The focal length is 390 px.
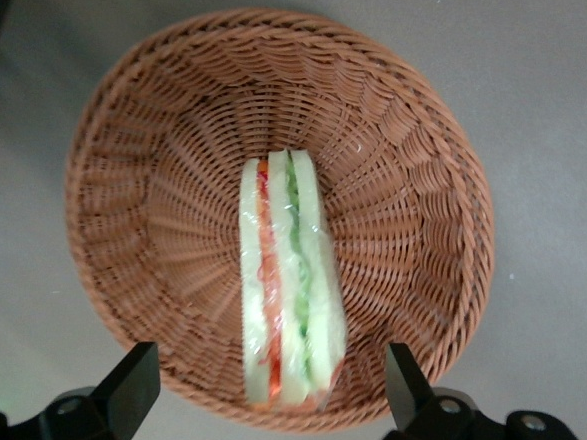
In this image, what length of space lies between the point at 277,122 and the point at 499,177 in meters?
0.16

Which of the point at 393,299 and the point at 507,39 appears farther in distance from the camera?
the point at 393,299

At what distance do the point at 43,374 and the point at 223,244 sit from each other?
0.964 ft

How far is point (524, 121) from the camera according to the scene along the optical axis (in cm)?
24.5

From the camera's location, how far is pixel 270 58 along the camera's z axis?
0.783 feet

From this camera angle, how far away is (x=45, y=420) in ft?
0.33

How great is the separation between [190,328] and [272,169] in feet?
0.56

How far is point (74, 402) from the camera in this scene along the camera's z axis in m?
0.11

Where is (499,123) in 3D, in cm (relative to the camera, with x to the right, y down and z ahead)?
(13.4, -6.3, 24.8)

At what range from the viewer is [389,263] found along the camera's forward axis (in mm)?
278

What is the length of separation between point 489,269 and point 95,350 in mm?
378

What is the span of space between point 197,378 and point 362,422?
13.5 cm

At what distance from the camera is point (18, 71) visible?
32.3 centimetres

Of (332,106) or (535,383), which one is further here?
(535,383)

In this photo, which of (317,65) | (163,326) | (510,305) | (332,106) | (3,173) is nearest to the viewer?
(317,65)

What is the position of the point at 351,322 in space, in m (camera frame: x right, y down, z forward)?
(0.045, 0.080, 0.299)

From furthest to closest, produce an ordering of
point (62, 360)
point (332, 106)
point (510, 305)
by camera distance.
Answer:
point (62, 360) > point (510, 305) > point (332, 106)

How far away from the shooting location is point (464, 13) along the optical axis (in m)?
0.24

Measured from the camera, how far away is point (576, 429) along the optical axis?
0.30 metres

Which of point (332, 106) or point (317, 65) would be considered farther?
point (332, 106)

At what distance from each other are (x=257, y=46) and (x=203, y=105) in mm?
69

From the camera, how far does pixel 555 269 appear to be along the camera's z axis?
0.27 metres

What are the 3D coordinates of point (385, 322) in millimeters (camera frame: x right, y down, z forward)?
(71, 79, 296)
